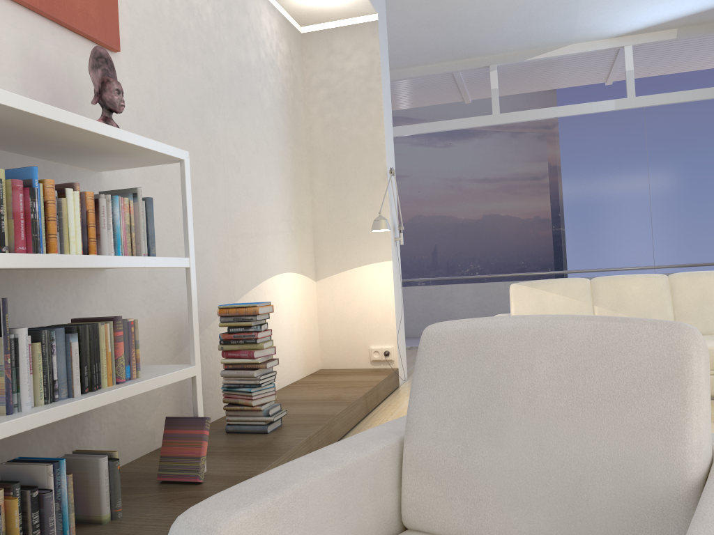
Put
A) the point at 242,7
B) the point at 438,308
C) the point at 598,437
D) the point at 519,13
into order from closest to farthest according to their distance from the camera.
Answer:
the point at 598,437 → the point at 242,7 → the point at 519,13 → the point at 438,308

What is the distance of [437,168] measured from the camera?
13008 millimetres

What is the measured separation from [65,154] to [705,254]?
6849 mm

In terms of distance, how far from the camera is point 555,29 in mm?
6866

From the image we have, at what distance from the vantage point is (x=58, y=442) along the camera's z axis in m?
2.48

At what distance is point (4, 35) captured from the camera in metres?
2.34

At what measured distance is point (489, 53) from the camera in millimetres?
7502

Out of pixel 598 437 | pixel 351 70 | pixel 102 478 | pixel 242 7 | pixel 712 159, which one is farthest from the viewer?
pixel 712 159

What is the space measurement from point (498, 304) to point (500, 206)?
17.7 feet

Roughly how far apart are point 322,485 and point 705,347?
2.72ft

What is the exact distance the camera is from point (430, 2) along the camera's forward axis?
236 inches

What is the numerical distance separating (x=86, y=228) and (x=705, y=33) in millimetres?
7289

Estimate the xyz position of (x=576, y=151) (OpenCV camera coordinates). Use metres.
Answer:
(2.61, -1.38, 7.37)

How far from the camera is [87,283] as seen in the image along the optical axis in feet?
8.84

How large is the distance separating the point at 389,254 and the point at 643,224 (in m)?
3.58

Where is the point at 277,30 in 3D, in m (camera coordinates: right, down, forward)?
(-0.64, -1.92, 5.01)

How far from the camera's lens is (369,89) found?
538 cm

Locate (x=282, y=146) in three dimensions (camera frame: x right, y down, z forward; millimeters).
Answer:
(-599, -967, 4945)

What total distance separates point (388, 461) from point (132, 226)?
146 centimetres

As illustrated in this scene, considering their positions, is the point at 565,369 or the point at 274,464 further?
the point at 274,464

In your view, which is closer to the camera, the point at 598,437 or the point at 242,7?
the point at 598,437

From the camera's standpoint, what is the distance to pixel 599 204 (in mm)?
7307

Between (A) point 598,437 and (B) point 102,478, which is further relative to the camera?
(B) point 102,478
